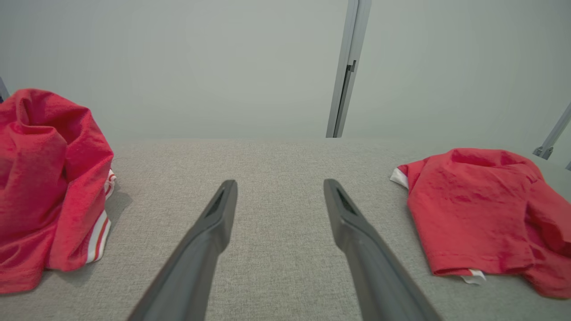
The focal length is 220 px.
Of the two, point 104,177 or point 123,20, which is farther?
point 123,20

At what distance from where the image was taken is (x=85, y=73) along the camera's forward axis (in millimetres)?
480

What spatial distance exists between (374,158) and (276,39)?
1.177 ft

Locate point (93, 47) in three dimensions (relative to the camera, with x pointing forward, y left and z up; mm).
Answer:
(458, 421, 240)

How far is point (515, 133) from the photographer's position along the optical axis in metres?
0.773

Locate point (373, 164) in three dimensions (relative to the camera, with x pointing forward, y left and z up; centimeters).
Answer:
(35.1, -14.4, -1.4)

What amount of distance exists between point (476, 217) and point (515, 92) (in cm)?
80.2

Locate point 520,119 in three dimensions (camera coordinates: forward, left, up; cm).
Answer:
(74.7, -86.0, 13.5)

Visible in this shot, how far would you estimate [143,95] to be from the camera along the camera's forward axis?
52.4cm

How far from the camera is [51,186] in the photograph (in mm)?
177

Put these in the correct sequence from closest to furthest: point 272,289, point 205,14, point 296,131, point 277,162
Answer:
point 272,289 → point 277,162 → point 205,14 → point 296,131

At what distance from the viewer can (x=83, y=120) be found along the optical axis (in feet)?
0.669

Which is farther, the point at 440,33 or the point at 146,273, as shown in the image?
the point at 440,33

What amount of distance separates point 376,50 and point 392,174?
398 millimetres

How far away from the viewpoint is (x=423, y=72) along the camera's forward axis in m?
0.614

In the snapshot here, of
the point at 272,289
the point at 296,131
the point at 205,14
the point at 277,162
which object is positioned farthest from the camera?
the point at 296,131

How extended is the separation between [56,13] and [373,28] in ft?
2.327

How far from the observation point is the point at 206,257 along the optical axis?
0.226ft

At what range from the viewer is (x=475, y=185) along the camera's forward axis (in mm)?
221

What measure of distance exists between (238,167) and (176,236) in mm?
129

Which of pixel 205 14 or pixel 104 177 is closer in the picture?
pixel 104 177

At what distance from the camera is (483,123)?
2.382 feet

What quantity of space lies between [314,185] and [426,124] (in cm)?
59.8
